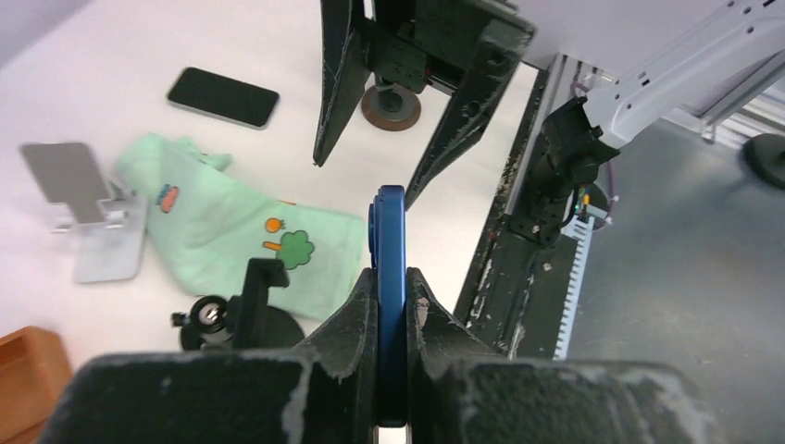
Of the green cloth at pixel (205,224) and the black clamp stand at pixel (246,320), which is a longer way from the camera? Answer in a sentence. I think the green cloth.
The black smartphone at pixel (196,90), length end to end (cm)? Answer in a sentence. It's 14.6 cm long.
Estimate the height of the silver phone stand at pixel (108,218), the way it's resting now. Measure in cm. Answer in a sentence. Its top is 11.8 cm up.
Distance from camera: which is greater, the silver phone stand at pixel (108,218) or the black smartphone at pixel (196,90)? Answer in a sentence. The farther one is the black smartphone.
